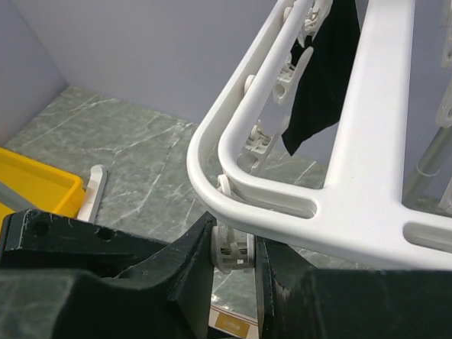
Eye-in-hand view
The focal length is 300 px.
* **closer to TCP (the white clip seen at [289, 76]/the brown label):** The white clip
